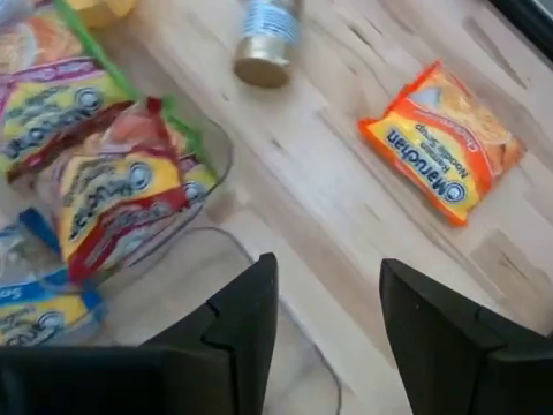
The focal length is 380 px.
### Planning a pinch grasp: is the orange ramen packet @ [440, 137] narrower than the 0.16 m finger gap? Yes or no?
Yes

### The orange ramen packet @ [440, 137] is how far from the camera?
37 cm

